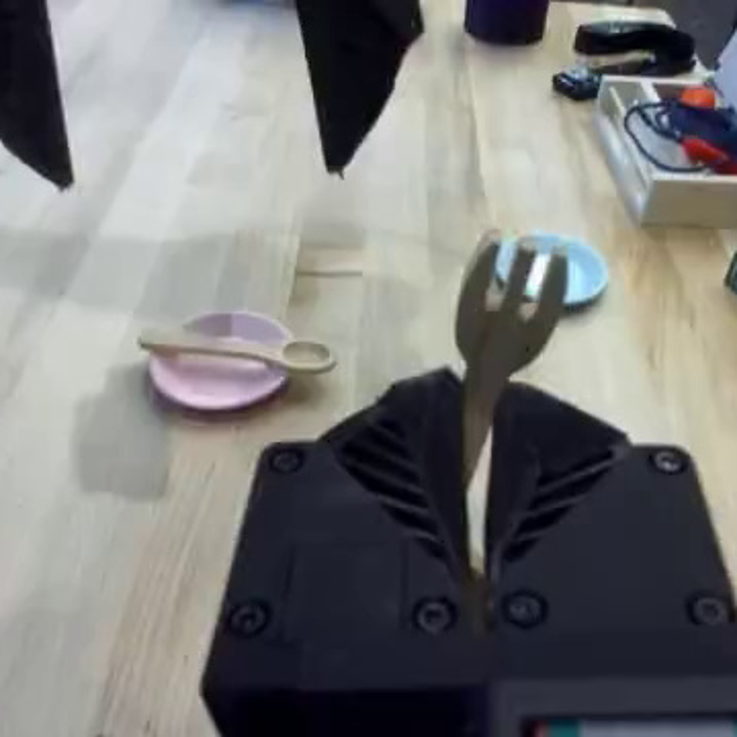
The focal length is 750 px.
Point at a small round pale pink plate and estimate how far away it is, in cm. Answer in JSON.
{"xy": [203, 381], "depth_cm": 41.3}
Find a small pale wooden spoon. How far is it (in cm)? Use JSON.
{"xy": [304, 357], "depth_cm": 43.2}
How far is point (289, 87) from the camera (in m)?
0.698
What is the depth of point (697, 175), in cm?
56.9
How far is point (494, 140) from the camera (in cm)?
66.2
